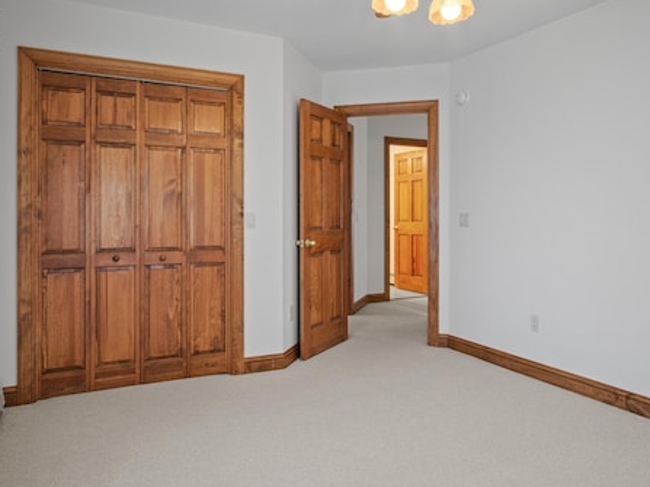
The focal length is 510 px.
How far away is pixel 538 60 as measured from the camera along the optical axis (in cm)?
364

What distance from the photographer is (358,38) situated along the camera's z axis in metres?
3.81

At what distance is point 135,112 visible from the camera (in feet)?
11.4

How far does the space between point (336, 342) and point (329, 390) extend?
48.8 inches

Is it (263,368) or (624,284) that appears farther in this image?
(263,368)

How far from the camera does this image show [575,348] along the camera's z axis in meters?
3.44

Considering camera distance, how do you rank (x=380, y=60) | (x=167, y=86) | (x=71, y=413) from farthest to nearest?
1. (x=380, y=60)
2. (x=167, y=86)
3. (x=71, y=413)

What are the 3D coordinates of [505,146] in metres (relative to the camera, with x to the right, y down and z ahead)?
(1.41, -0.76, 3.96)

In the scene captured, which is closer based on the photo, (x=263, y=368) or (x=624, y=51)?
(x=624, y=51)

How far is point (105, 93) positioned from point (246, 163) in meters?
1.05

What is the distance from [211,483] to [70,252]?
6.14 feet

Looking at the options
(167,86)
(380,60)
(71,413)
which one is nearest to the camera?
(71,413)

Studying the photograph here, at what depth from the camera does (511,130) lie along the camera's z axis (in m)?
3.90

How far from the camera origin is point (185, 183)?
364 centimetres

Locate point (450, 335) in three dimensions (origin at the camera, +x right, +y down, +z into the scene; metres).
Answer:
(1.11, 0.80, 4.55)

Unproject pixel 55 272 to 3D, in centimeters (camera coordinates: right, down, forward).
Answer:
(-172, 18, 331)

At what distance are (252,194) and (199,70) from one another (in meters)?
0.95

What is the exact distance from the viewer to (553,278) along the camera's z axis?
3.60 metres

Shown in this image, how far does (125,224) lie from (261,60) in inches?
61.1

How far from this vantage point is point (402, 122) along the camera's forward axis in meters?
6.95

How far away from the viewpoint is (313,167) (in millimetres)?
4180

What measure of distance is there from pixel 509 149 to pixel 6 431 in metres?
3.74
